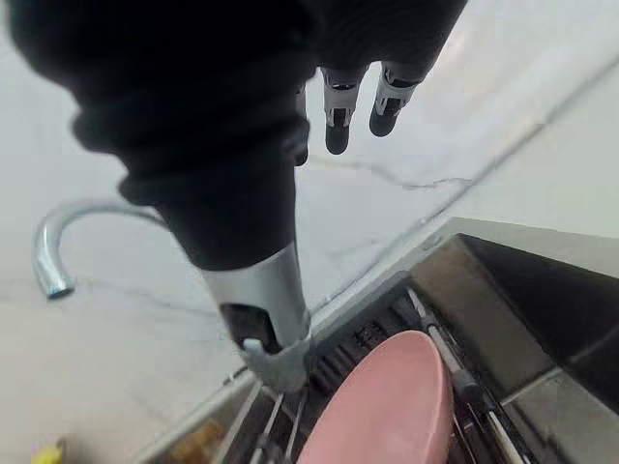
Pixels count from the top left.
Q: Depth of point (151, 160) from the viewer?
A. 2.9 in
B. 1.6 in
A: A.
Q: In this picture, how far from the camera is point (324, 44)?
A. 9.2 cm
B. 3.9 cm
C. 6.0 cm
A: A.
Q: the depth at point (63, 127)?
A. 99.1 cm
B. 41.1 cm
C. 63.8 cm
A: B.
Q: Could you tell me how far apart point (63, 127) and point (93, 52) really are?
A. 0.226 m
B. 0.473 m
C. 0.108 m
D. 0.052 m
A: B.
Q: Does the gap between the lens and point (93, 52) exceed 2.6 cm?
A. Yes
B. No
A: A.
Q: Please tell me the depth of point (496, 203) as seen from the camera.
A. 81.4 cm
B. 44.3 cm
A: B.
